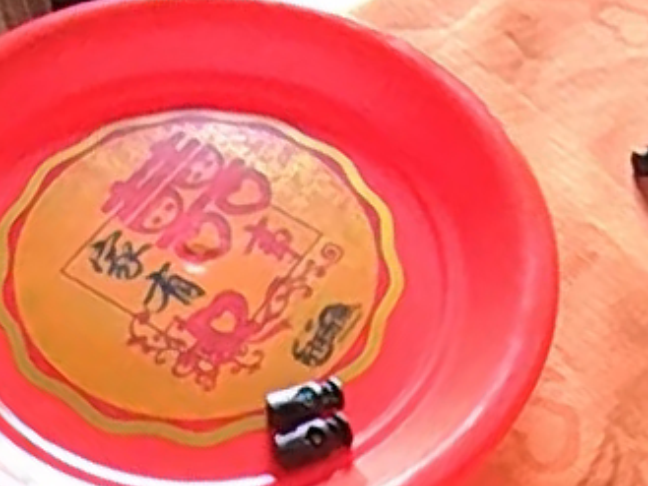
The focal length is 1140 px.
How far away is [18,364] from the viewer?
0.41 metres

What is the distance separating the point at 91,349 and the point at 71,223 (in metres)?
0.06

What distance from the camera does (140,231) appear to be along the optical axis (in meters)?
0.45

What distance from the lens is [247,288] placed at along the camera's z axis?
0.43 metres

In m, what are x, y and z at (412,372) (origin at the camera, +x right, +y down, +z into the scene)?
(0.032, 0.048, 0.419)

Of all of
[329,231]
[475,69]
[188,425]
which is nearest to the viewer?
[188,425]

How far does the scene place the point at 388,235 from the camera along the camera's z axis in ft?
1.51

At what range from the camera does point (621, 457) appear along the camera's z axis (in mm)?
428

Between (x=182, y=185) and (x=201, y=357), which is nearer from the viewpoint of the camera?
(x=201, y=357)

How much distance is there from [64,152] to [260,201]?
0.09m

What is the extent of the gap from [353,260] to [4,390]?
144 millimetres

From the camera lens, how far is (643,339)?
18.05 inches

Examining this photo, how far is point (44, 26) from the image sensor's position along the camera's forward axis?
48.1 centimetres

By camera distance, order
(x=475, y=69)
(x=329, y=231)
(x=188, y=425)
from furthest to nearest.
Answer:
1. (x=475, y=69)
2. (x=329, y=231)
3. (x=188, y=425)

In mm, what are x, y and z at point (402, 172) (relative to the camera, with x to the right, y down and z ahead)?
(32, -29, 474)

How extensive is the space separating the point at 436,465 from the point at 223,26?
0.22 meters

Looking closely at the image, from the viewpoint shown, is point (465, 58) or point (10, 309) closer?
point (10, 309)

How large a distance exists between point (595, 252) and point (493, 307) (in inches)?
2.88

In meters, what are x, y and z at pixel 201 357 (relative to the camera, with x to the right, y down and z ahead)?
(-0.045, 0.042, 0.417)

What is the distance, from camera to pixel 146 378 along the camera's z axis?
40.8 centimetres

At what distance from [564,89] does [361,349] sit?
18.4 cm

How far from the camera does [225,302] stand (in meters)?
0.43

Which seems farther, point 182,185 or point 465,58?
point 465,58
